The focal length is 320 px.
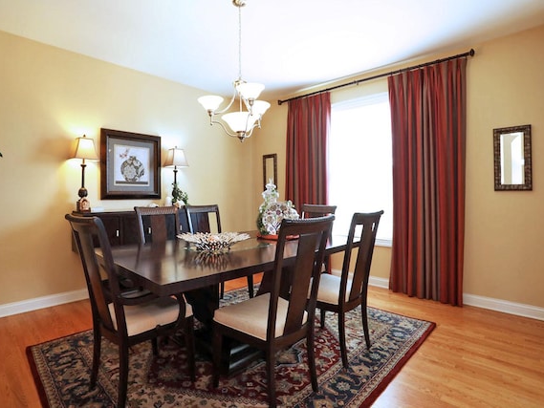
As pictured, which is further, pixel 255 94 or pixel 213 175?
pixel 213 175

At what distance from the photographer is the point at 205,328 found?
2.29m

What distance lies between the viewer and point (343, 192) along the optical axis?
4.33 m

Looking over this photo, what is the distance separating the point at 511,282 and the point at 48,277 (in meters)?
4.62

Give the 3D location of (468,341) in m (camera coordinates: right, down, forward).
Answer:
(1.52, 1.06, 2.48)

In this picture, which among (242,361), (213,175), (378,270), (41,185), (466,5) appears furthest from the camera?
(213,175)

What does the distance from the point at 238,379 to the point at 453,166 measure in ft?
9.44

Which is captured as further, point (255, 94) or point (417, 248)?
point (417, 248)

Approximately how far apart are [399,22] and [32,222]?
3.97 m

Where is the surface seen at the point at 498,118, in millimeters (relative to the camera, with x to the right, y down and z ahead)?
(2187, -823, 3113)

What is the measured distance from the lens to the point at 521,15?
2746 millimetres

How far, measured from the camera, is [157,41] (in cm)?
312

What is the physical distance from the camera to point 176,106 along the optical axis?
14.0ft

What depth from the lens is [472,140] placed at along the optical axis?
3254mm

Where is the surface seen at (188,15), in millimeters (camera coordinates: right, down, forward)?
(-708, -1598, 2669)

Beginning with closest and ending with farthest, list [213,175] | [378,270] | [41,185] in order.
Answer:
[41,185]
[378,270]
[213,175]

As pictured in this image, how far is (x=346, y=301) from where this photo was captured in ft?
7.11

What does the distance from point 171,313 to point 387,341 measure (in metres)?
1.66

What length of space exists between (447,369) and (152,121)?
12.9 ft

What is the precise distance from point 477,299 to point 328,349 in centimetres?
192

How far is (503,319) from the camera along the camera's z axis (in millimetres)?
2940

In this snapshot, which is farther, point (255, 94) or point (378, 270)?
point (378, 270)

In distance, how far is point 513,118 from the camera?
9.97 feet
